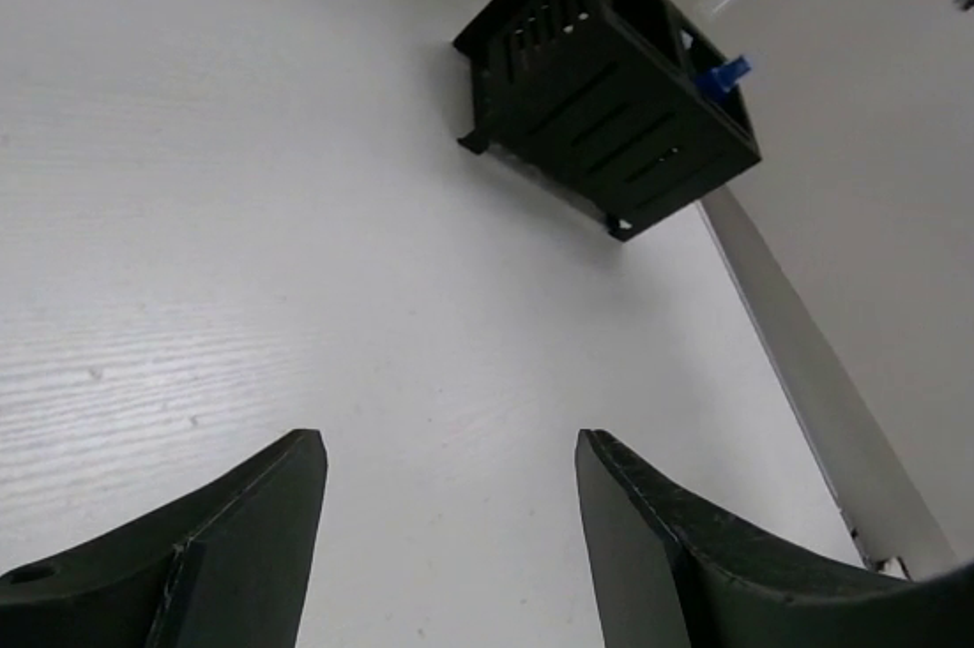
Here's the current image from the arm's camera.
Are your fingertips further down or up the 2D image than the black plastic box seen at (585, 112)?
In the 2D image, the fingertips appear further down.
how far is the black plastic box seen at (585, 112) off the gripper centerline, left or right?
Looks like 8.1 cm to the right.
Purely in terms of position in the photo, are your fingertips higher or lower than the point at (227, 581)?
The fingertips are higher in the photo.
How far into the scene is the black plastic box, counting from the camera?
Looks like 45.8 cm.
